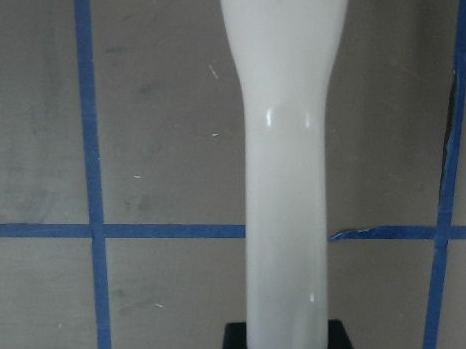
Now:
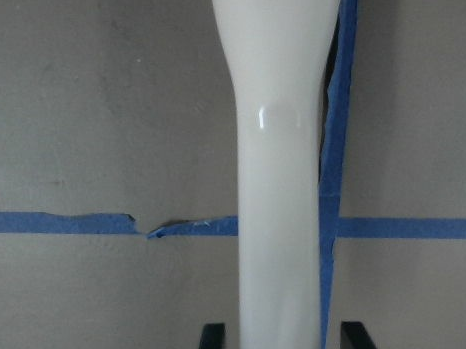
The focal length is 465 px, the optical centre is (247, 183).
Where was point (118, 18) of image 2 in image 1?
hidden
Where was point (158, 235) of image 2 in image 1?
[335, 238]
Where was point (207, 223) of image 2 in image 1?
[367, 230]
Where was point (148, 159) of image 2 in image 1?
[333, 190]
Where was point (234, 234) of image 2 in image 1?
[383, 238]
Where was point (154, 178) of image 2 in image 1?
[336, 201]
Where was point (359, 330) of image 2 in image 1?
on the gripper
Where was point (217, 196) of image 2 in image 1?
[374, 213]
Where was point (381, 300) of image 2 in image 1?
out of view
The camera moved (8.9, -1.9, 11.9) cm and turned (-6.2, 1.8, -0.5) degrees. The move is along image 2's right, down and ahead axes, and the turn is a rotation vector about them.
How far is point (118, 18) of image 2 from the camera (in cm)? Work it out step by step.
Match in image 1: hidden, so can't triangulate
Estimated depth ≈ 17.3 cm
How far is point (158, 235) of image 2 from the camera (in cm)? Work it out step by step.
Match in image 1: (335, 238)
Lens distortion: small
With the camera's turn undone = (335, 238) rotated by (6.2, -1.8, 0.5) degrees = (319, 188)
Disparity in x = 319 - 158 = 161 px
Pixels from centre = 319 - 247 = 72 px
Depth = (focal length · move right - pixels from centre · move ahead) / disparity = (465 · 8.9 - 72 · 11.9) / 161 = (4138.5 - 856.8) / 161 = 3281.7 / 161 = 20.4 cm
